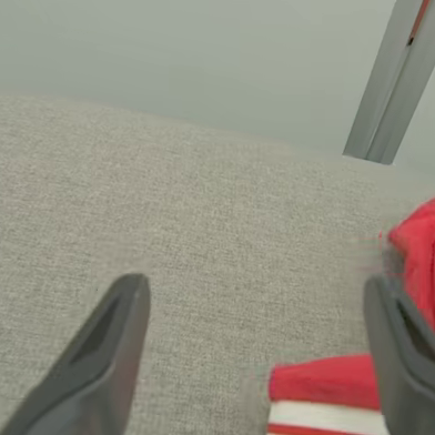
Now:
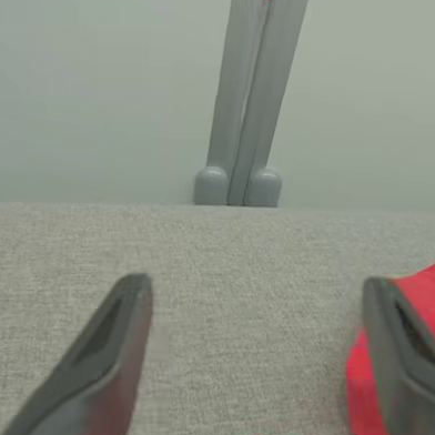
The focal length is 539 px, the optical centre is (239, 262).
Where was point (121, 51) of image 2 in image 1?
[295, 51]
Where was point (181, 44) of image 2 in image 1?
[342, 51]
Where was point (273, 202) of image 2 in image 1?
hidden
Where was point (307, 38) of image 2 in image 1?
out of view
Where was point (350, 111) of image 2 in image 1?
out of view
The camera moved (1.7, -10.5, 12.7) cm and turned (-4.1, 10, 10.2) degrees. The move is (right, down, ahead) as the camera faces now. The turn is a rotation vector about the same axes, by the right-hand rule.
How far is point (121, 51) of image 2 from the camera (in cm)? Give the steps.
In image 1: (295, 51)
Lens distortion: small
Without the rotation = (295, 51) rotated by (4.1, -10, -10.2) degrees = (158, 6)
Parallax in y = 6 - 51 = -45 px
Pixels from centre = 6 - 262 = -256 px
Depth = (focal length × move down - pixels from centre × move ahead) / parallax = (539 × (-10.5) - (-256) × 12.7) / (-45) = (-5659.5 - (-3251.2)) / (-45) = -2408.3 / (-45) = 53.5 cm
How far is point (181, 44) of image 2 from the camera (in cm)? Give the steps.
In image 1: (342, 51)
Lens distortion: small
Without the rotation = (342, 51) rotated by (4.1, -10, -10.2) degrees = (206, 1)
Parallax in y = 1 - 44 = -43 px
Pixels from centre = 1 - 262 = -261 px
Depth = (focal length × move down - pixels from centre × move ahead) / parallax = (539 × (-10.5) - (-261) × 12.7) / (-43) = (-5659.5 - (-3314.7)) / (-43) = -2344.8 / (-43) = 54.5 cm
